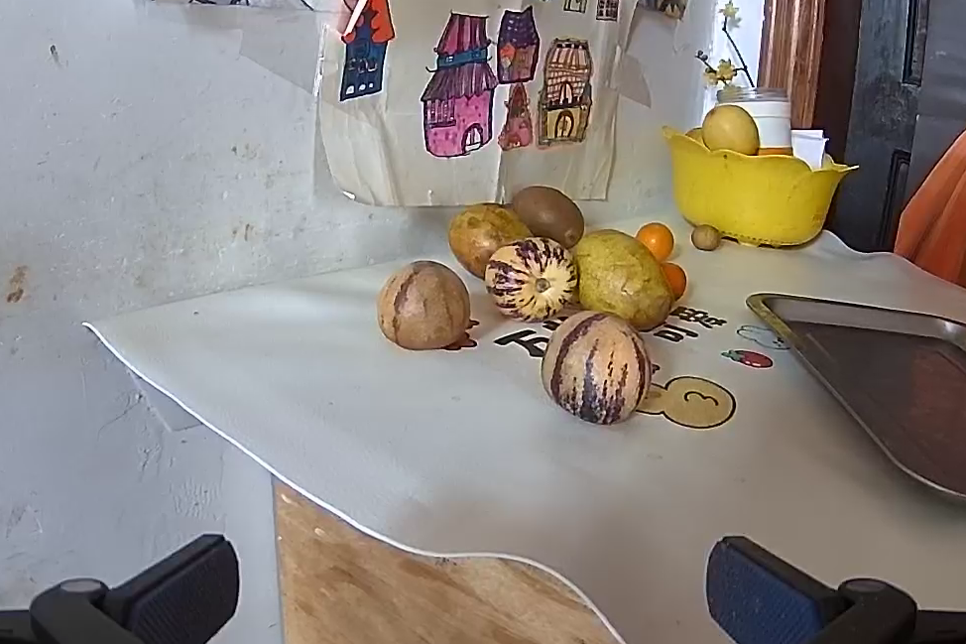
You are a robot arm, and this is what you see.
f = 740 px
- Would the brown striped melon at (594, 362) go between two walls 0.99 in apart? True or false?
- false
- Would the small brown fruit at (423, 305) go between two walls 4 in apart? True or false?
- true
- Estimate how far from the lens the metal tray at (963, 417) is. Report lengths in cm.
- Estimated at 35.8 cm.
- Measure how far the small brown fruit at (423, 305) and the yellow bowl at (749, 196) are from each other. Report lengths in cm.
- ~45.7 cm
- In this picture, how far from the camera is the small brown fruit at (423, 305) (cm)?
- Roughly 36.9 cm.
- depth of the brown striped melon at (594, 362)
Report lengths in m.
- Depth: 0.308 m.
